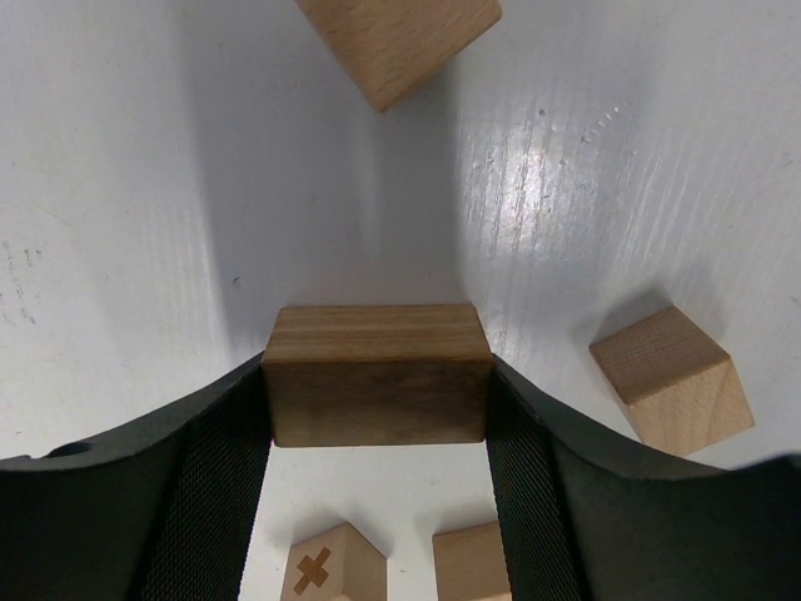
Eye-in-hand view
How much length does the plain cube near (x=359, y=376) have?
(A) 3.6 in
(B) 2.3 in
(C) 5.8 in
=> (B)
need width of the plain cube near (x=359, y=376)
(A) 3.1 in
(B) 4.5 in
(C) 2.2 in
(D) 1.5 in
=> (D)
What gripper opening do I need for the brown wood block near (x=673, y=381)?
=> 1.2 in.
Quick one: depth of the plain cube near (x=359, y=376)?
(A) 8.2 in
(B) 5.0 in
=> (B)
In terms of distance to the camera, which is greater: the brown wood block near (x=673, y=381) or the marked cube near (x=334, y=566)?
(A) the marked cube
(B) the brown wood block
=> (A)
